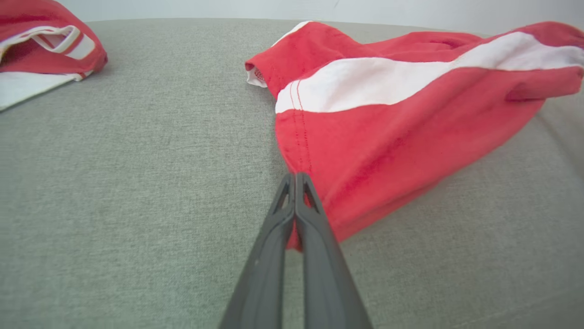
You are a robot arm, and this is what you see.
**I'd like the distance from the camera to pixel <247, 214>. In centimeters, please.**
13.8 centimeters from the camera.

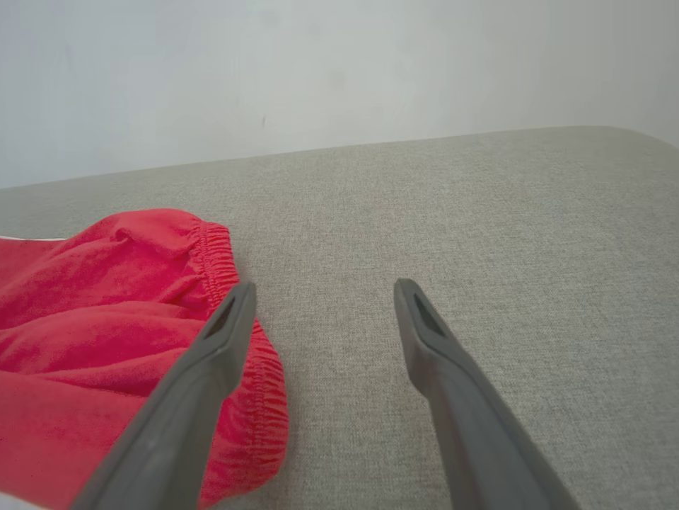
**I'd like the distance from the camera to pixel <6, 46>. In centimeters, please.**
52.7 centimeters from the camera.

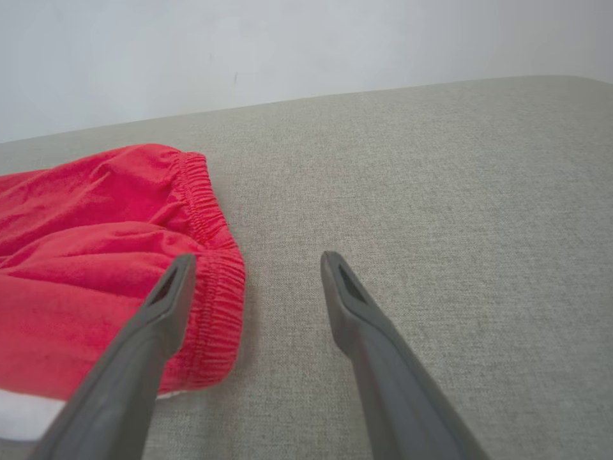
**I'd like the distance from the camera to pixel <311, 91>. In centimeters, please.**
58.0 centimeters from the camera.

